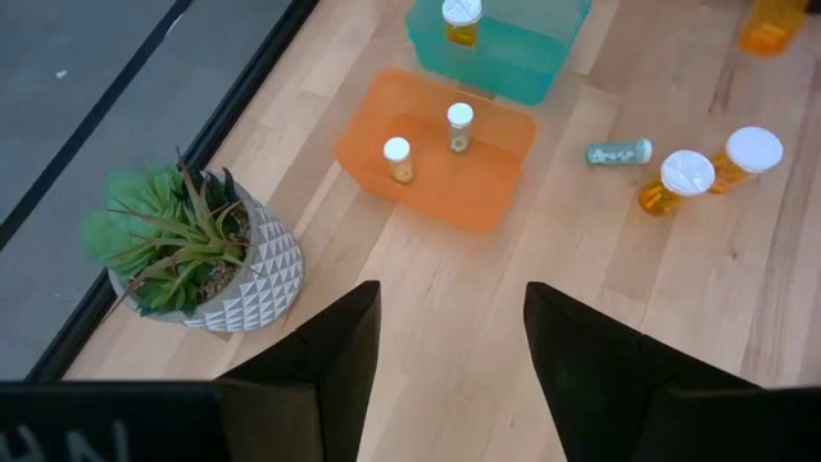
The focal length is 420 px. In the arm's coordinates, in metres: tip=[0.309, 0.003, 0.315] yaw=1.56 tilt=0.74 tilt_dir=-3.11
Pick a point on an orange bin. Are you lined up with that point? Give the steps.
Orange bin: at (459, 190)
Going straight down, the gripper lands at: (439, 380)
Error right in the picture ≈ 0.029 m
Error up in the picture ≈ 0.204 m
Picture right, in the arm's axes = (cos(yaw), sin(yaw)) = (cos(1.56), sin(1.56)) = (0.011, 1.000)
Picture up, in the arm's axes = (-sin(yaw), cos(yaw)) = (-1.000, 0.011)
Move = error right × picture right + error up × picture up = 0.029 × (0.011, 1.000) + 0.204 × (-1.000, 0.011) = (-0.204, 0.031) m
Goal = tip + move = (0.309, 0.003) + (-0.204, 0.031) = (0.105, 0.034) m
Distance to move = √((-0.204)² + 0.031²) = 0.206 m
Lined up (within 0.02 m)? 0.206 ≥ 0.02, so no
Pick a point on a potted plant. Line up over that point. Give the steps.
Potted plant: at (195, 249)
Going straight down, the gripper lands at: (439, 380)
Error right in the picture ≈ -0.180 m
Error up in the picture ≈ 0.084 m
Picture right, in the arm's axes = (cos(yaw), sin(yaw)) = (cos(1.56), sin(1.56)) = (0.011, 1.000)
Picture up, in the arm's axes = (-sin(yaw), cos(yaw)) = (-1.000, 0.011)
Move = error right × picture right + error up × picture up = -0.180 × (0.011, 1.000) + 0.084 × (-1.000, 0.011) = (-0.086, -0.179) m
Goal = tip + move = (0.309, 0.003) + (-0.086, -0.179) = (0.223, -0.176) m
Distance to move = √((-0.086)² + (-0.179)²) = 0.199 m
Lined up before the move (within 0.02 m)? 0.199 ≥ 0.02, so no
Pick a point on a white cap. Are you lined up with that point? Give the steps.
White cap: at (753, 145)
Going straight down, the gripper lands at: (439, 380)
Error right in the picture ≈ 0.306 m
Error up in the picture ≈ 0.203 m
Picture right, in the arm's axes = (cos(yaw), sin(yaw)) = (cos(1.56), sin(1.56)) = (0.011, 1.000)
Picture up, in the arm's axes = (-sin(yaw), cos(yaw)) = (-1.000, 0.011)
Move = error right × picture right + error up × picture up = 0.306 × (0.011, 1.000) + 0.203 × (-1.000, 0.011) = (-0.200, 0.308) m
Goal = tip + move = (0.309, 0.003) + (-0.200, 0.308) = (0.109, 0.311) m
Distance to move = √((-0.200)² + 0.308²) = 0.367 m
Lined up (within 0.02 m)? 0.367 ≥ 0.02, so no
